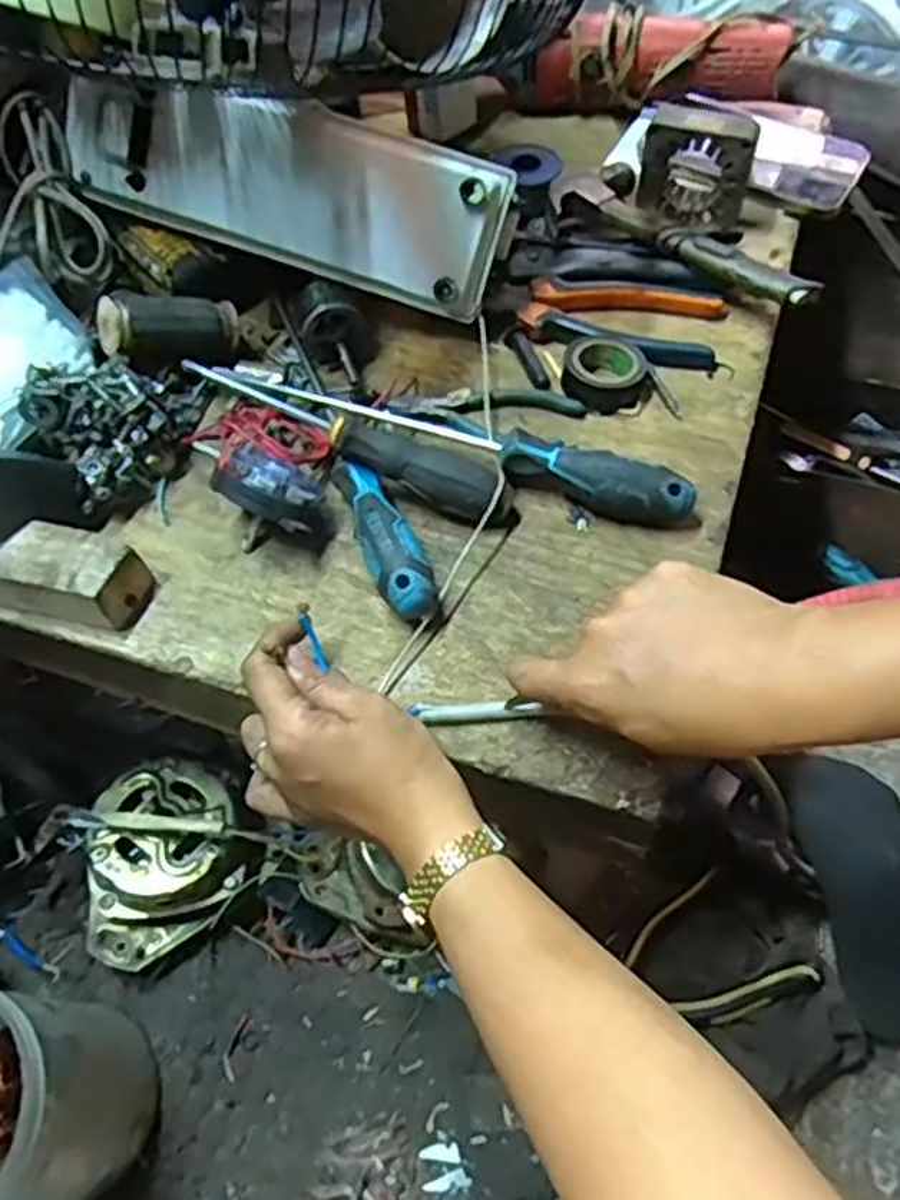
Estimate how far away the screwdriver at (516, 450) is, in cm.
54.4
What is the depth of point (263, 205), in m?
0.561
